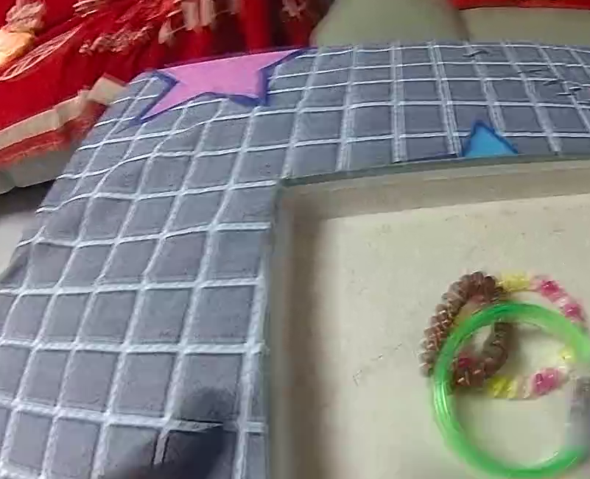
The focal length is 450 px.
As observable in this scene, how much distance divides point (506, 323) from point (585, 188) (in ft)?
0.423

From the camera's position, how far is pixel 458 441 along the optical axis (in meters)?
0.165

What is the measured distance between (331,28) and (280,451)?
2.126 feet

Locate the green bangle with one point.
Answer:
[512,390]

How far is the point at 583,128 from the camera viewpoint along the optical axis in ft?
1.018

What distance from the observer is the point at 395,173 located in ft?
0.858

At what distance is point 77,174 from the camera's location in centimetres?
39.6

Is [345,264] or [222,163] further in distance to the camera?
[222,163]

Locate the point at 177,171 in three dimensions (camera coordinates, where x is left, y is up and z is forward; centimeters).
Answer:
(9.8, 5.5, 36.2)

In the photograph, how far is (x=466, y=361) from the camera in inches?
7.43

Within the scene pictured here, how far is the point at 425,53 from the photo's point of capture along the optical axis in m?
0.432

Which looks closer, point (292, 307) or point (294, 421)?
point (294, 421)

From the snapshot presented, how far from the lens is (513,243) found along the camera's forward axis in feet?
0.798

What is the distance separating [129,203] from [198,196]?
2.48 inches

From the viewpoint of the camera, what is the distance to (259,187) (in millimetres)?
326

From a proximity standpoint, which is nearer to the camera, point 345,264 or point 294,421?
point 294,421

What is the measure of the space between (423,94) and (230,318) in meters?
0.254

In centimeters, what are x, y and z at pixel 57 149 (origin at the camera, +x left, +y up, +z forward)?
(63.3, 23.2, 105.4)
